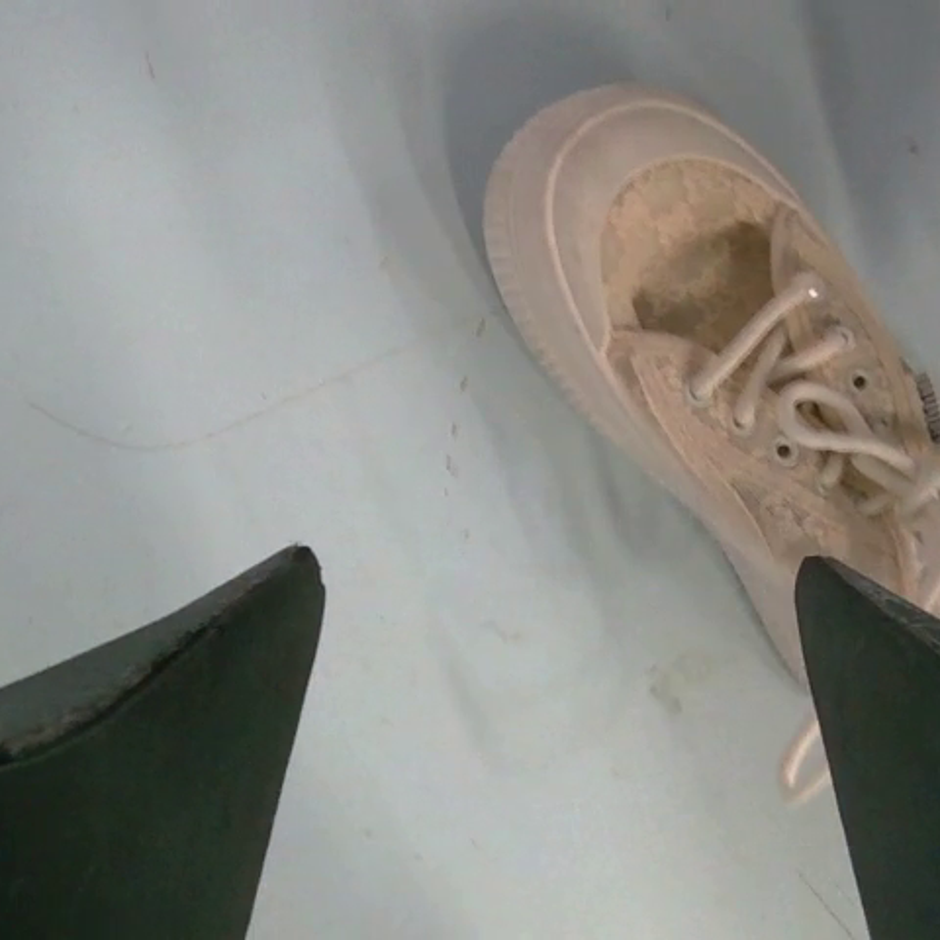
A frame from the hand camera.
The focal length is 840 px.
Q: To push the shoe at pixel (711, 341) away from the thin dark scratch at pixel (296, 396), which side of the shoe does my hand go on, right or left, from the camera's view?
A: Left.
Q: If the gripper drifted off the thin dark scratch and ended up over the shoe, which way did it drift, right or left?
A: Right.
